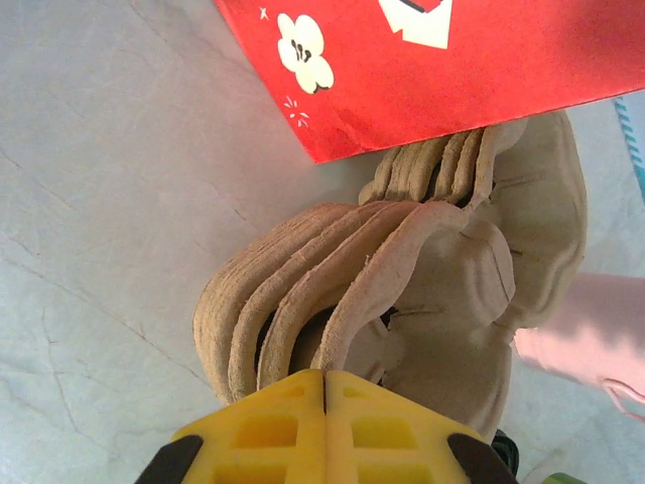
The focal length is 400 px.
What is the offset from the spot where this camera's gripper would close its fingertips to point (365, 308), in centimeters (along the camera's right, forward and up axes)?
(1.1, 1.1, 1.8)

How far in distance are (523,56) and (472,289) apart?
83 mm

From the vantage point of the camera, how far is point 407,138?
164 millimetres

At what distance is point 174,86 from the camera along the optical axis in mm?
201

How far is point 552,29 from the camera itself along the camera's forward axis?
100 millimetres

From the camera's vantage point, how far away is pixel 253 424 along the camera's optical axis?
2.77 inches

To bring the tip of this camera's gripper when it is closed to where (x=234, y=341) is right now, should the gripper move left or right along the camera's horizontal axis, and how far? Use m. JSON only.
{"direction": "left", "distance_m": 0.025}

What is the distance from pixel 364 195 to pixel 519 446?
284 millimetres

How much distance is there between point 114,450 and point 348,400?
0.18 metres

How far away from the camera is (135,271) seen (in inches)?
7.73

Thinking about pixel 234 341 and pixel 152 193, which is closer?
pixel 234 341

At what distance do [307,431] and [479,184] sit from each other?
4.77 inches

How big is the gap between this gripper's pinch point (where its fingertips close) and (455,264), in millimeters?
83

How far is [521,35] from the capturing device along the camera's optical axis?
0.351ft

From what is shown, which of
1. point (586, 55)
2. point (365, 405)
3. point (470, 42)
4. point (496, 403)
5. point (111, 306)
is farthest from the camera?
point (111, 306)

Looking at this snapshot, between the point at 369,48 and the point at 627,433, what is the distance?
501mm

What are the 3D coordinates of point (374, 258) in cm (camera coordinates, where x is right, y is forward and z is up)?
(1.6, 11.2, -0.4)

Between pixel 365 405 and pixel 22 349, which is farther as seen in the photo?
pixel 22 349

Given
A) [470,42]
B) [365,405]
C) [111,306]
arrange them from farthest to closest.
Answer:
[111,306] → [470,42] → [365,405]

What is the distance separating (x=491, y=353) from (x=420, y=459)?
0.13 meters

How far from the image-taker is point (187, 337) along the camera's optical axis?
0.687 feet

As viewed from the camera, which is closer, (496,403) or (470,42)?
(470,42)

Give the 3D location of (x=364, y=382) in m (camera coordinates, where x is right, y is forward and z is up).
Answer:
(0.010, 0.083, -0.029)

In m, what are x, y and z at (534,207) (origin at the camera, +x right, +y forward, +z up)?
(0.107, 0.195, 0.018)

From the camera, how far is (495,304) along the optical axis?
162 mm

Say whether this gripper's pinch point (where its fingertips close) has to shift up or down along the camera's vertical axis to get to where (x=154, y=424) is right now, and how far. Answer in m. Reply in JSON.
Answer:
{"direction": "down", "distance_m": 0.058}

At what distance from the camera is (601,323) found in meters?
0.27
